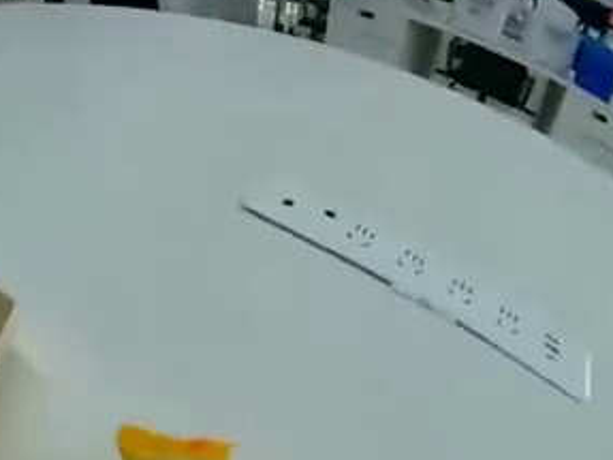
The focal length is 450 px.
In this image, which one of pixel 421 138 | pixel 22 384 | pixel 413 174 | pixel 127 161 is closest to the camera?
pixel 22 384

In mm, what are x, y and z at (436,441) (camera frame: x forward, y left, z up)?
(210, -74, -104)

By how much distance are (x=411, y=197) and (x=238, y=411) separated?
26.9 centimetres

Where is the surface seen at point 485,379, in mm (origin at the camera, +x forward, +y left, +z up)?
(253, -116, -85)

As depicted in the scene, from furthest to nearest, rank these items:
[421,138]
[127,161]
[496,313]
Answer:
[421,138] → [127,161] → [496,313]

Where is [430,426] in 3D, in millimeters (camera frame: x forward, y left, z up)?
(217, -71, -99)

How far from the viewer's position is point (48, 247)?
0.850 ft

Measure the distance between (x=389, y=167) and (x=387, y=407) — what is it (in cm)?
27.4

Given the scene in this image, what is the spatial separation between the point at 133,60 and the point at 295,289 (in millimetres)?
511

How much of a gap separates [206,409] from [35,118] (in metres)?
0.389

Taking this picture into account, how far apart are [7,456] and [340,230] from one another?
26.5 cm

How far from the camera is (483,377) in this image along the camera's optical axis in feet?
0.831

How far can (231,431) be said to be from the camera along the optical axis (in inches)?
7.50

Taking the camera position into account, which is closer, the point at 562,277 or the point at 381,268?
the point at 381,268

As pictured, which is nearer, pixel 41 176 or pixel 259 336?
pixel 259 336

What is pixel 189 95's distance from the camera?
0.514m

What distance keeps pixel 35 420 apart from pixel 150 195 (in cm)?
19.8

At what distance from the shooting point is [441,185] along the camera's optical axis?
44.4 cm

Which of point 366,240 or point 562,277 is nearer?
point 366,240

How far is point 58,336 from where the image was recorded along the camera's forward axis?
0.207 metres

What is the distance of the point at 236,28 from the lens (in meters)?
0.878

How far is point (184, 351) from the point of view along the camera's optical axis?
0.721ft

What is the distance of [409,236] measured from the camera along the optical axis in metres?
0.354
